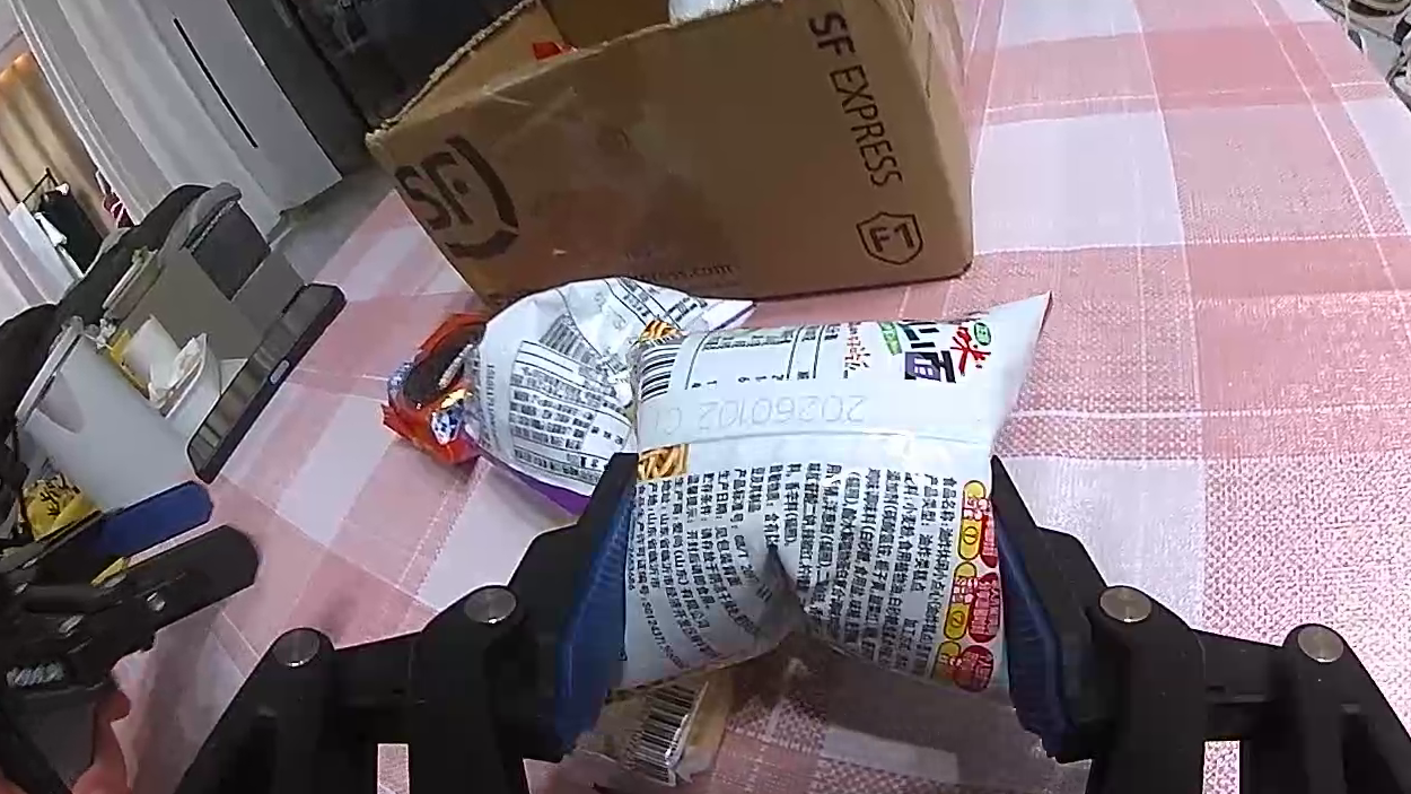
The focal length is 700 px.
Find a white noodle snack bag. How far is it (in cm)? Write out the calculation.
Location: (813, 482)
Endpoints: (636, 487), (989, 493)
Apparent span = sqrt((989 - 636)^2 + (493 - 487)^2) = 353 px
Actual span ≈ 5.1 cm
Depth = focal length * actual span / apparent span = 700 * 5.1 / 353 = 10.1 cm
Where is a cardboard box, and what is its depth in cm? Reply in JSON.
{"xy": [774, 146], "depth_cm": 18.2}
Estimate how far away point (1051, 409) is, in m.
0.162
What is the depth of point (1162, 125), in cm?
22.5
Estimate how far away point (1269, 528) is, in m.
0.118
